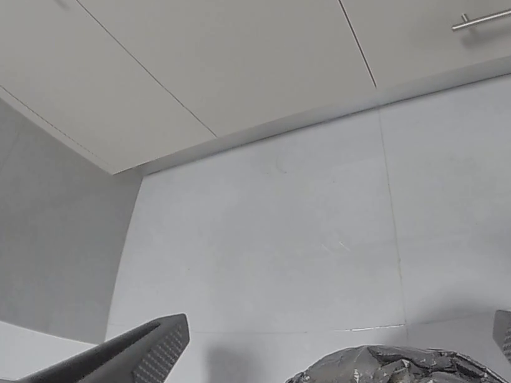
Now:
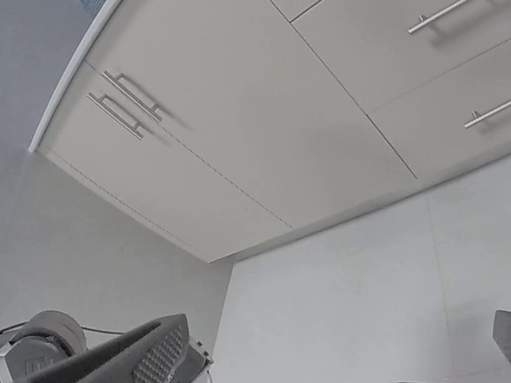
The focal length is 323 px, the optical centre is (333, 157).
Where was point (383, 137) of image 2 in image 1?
[349, 25]
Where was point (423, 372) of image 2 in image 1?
[372, 321]
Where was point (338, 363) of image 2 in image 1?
[263, 302]
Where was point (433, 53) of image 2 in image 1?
out of view
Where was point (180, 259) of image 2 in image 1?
[79, 169]
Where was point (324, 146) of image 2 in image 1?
[271, 26]
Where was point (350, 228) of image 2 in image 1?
[284, 143]
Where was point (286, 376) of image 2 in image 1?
[200, 314]
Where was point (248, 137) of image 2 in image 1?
[173, 2]
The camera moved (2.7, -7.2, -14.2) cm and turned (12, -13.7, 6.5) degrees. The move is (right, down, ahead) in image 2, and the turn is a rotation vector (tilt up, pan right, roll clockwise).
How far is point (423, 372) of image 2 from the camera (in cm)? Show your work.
Match in image 1: (372, 321)
Lens distortion: too large to triangulate
Depth: about 54.7 cm
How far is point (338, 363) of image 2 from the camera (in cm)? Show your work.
Match in image 1: (263, 302)
Lens distortion: too large to triangulate
Depth: about 66.8 cm
